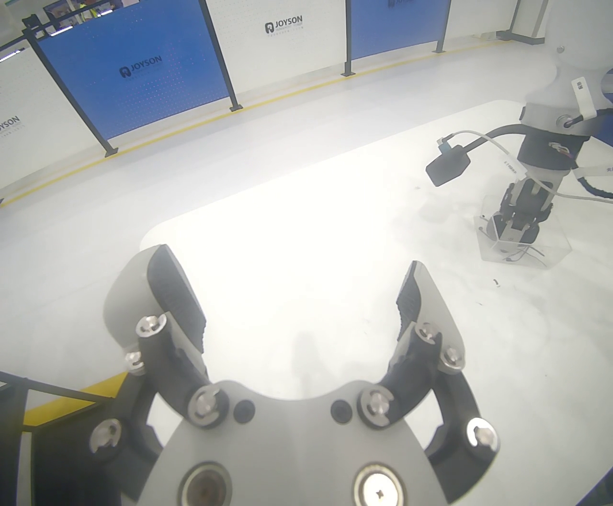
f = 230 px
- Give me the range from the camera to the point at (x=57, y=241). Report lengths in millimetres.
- Its depth is about 1664 mm.
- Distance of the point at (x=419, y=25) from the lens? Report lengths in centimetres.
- Roughly 254 cm from the viewpoint.
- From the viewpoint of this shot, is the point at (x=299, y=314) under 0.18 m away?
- No.
